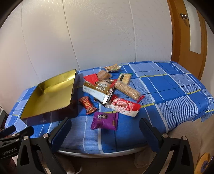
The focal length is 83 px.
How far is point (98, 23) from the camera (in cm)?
34.3
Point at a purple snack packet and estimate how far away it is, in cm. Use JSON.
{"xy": [104, 120], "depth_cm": 18.0}
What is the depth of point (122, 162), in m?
0.410
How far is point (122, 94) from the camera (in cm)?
27.5
